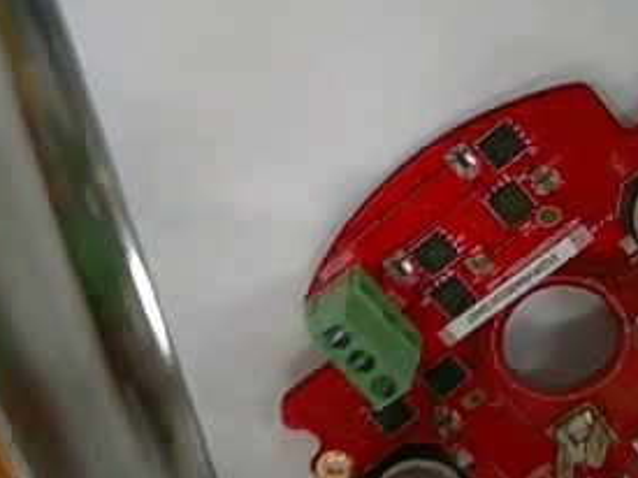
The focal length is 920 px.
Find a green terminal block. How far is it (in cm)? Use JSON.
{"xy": [356, 326], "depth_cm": 12.7}
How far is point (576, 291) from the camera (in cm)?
14.1
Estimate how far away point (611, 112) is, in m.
0.134
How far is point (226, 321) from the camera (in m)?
0.142
